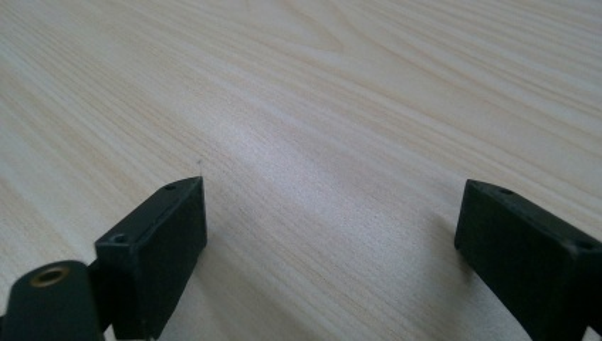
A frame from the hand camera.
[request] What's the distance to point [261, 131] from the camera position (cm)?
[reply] 12.3 centimetres, roughly.
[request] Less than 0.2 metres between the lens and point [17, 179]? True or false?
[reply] true
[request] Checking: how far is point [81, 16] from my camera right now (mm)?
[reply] It's about 157 millimetres away.
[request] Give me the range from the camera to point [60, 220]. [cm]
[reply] Close to 10.5 centimetres.
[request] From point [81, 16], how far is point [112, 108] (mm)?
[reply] It comes to 70 millimetres.
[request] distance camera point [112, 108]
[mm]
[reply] The camera is 128 millimetres from point [112, 108].
